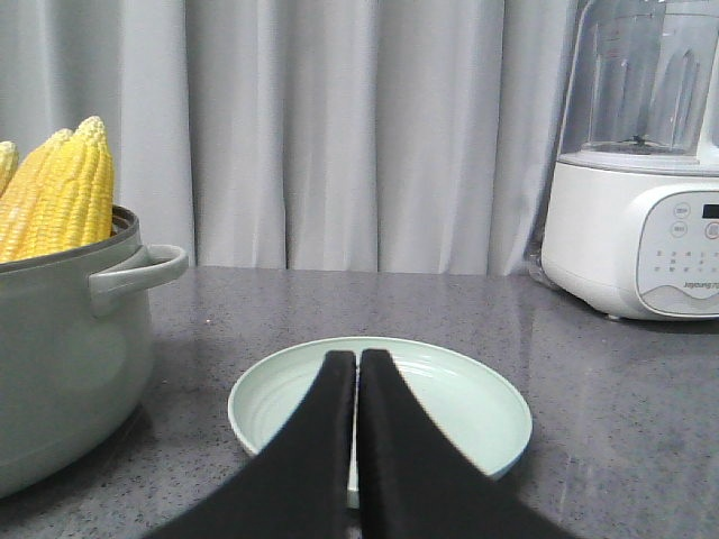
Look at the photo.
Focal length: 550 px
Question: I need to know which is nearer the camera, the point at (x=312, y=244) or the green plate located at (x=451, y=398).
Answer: the green plate located at (x=451, y=398)

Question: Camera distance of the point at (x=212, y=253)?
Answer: roughly 77.8 centimetres

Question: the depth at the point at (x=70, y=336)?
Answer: roughly 30.1 centimetres

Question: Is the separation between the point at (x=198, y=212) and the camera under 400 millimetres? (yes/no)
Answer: no

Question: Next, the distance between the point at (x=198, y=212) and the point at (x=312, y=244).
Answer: roughly 16.3 centimetres

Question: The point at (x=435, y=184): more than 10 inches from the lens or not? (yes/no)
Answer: yes

